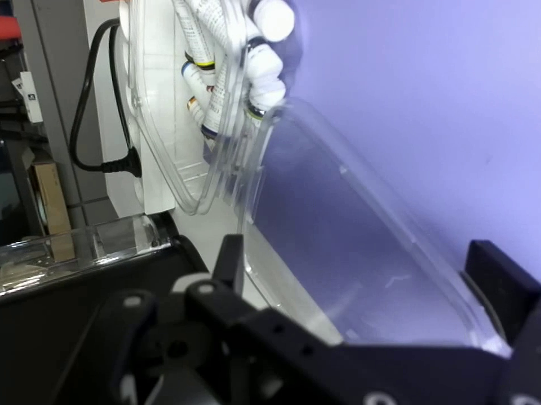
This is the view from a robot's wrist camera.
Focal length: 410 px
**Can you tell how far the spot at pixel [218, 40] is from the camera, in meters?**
0.256 m

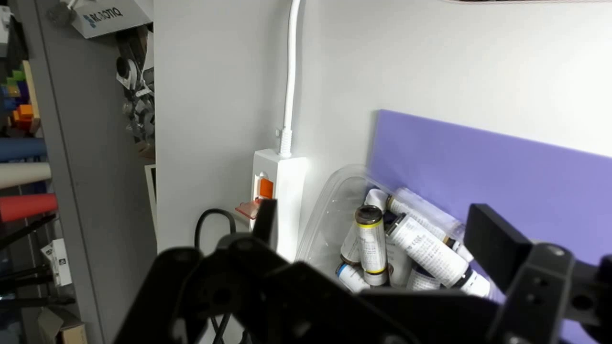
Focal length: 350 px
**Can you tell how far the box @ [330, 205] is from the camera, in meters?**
0.384 m

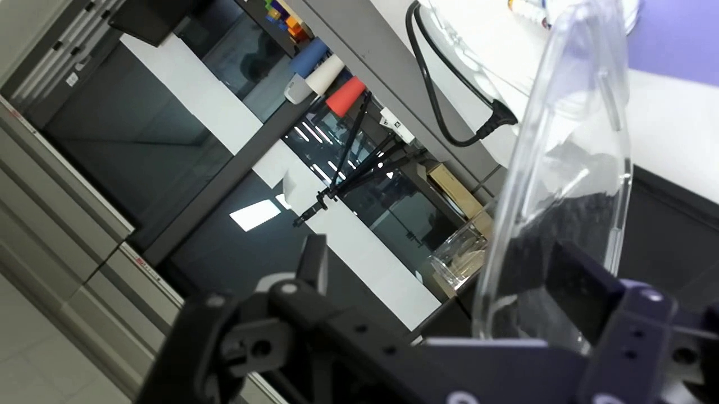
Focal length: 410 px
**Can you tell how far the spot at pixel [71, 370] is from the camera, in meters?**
2.247 m

